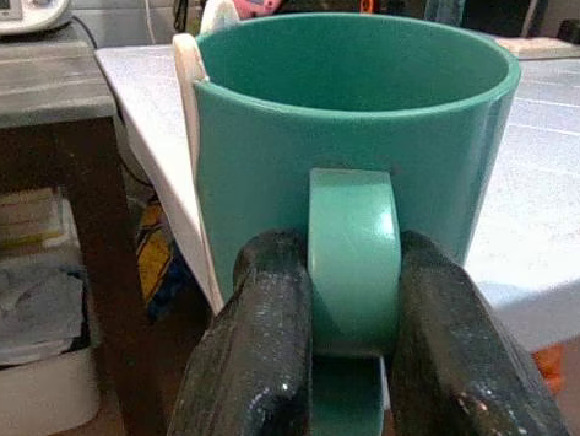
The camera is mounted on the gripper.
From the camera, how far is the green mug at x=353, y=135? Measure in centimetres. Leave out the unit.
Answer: 8.8
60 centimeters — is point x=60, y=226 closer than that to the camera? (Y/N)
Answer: N
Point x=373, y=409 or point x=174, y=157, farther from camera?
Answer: point x=174, y=157
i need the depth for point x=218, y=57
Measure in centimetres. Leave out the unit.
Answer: 13.9
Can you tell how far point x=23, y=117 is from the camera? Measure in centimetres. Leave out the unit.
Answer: 50.3
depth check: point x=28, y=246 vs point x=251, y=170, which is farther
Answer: point x=28, y=246
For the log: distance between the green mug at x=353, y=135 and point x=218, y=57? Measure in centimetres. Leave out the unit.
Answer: 6.7
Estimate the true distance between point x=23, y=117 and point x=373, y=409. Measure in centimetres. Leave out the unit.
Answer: 51.9
